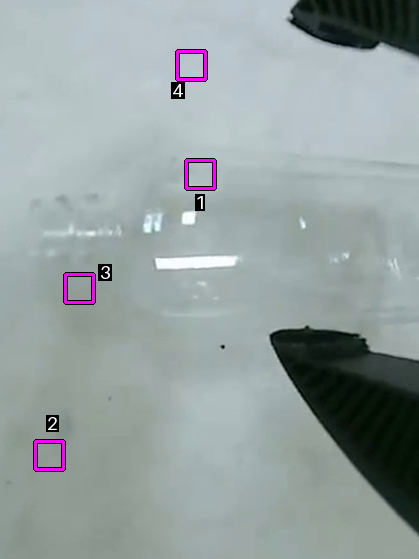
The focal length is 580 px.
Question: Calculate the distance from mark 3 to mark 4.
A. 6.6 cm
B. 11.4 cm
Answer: A.

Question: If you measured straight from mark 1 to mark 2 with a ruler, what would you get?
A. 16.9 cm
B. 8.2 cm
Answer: B.

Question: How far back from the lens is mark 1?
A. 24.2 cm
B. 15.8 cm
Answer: B.

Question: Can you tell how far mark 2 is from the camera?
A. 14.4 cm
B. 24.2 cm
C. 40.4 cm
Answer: A.

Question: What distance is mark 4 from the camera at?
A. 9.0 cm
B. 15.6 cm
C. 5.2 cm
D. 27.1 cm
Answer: B.

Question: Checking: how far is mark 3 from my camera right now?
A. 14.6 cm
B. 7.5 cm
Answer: A.

